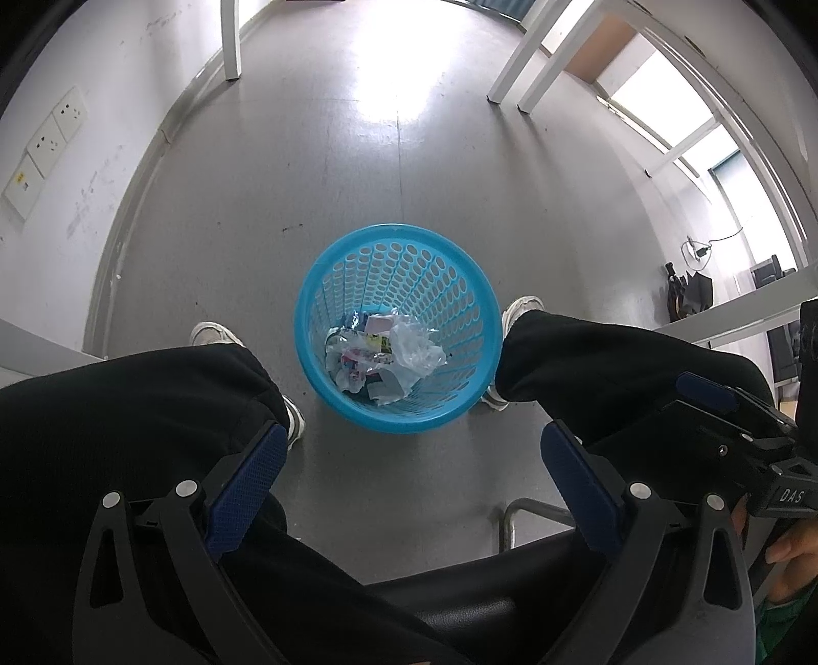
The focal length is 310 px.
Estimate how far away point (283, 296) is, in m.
0.589
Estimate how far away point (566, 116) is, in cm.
115.8
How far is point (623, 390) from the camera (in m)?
0.284
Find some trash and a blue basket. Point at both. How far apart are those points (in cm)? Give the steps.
Trash: pixel (384, 354), depth ≈ 49.5 cm
Blue basket: pixel (384, 266), depth ≈ 48.0 cm
Difference in the image plane ≈ 13.7 cm
Depth difference = 49.5 - 48.0 = 1.5 cm
Distance = √(difference in the image plane² + depth difference²) = √(13.7² + 1.5²) = 13.8 cm
